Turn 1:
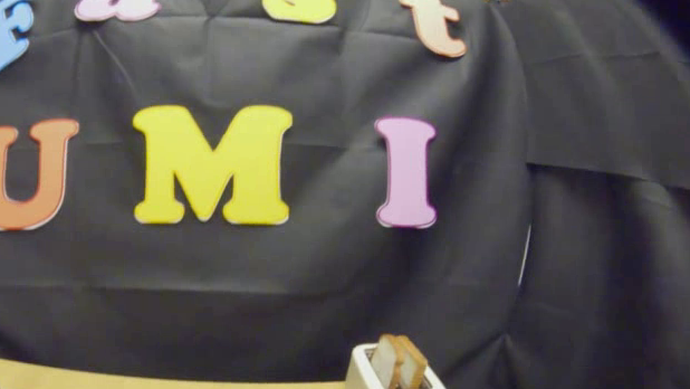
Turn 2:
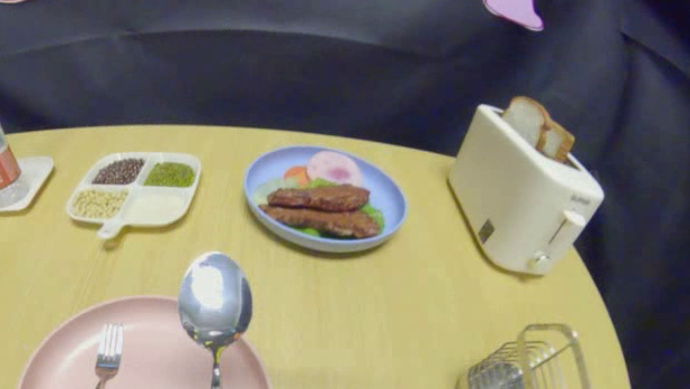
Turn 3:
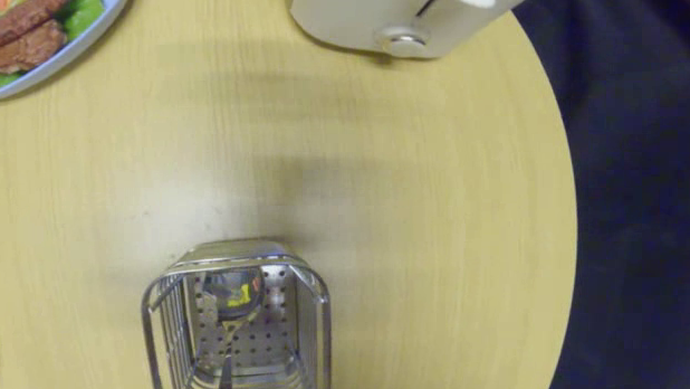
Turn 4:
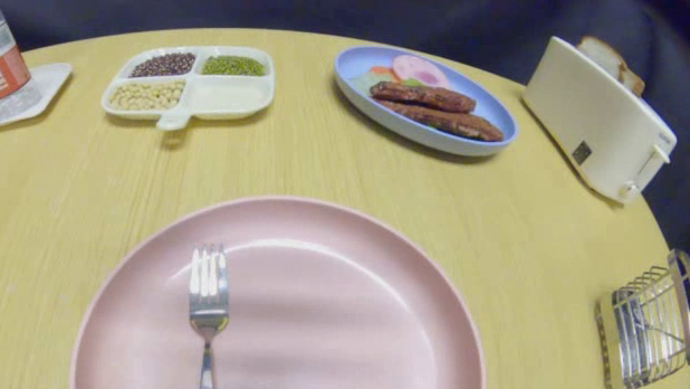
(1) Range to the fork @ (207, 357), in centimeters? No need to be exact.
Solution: 15 cm
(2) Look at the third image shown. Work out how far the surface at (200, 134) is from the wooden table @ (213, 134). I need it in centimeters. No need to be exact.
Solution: 1 cm
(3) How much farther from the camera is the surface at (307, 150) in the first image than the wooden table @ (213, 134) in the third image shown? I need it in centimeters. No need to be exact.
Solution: 58 cm
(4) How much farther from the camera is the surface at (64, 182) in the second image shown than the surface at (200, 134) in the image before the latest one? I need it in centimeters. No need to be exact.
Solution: 18 cm
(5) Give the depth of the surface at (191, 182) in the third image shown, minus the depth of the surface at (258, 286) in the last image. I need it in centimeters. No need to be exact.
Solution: 4 cm
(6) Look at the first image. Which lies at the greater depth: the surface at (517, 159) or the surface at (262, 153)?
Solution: The surface at (517, 159)
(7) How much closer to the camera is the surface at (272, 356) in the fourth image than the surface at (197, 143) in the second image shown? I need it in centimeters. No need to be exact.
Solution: 39 cm
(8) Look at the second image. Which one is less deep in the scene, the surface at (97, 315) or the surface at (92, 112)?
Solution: The surface at (97, 315)
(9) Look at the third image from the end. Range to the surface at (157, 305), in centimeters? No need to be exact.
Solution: 26 cm
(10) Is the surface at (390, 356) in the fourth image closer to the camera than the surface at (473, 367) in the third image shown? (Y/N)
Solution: Y
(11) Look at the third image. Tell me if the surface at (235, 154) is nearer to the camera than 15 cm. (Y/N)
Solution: N
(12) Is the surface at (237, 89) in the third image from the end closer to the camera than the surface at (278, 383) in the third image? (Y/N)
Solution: N
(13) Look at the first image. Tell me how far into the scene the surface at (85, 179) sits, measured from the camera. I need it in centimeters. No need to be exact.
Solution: 64 cm
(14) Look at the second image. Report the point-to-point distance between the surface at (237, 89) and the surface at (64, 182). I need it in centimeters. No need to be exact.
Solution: 38 cm
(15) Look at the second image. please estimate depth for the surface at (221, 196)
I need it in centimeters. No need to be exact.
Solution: 44 cm
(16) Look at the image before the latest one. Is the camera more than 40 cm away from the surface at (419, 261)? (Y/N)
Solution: N
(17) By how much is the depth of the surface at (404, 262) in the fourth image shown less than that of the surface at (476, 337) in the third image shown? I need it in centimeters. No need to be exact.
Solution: 6 cm
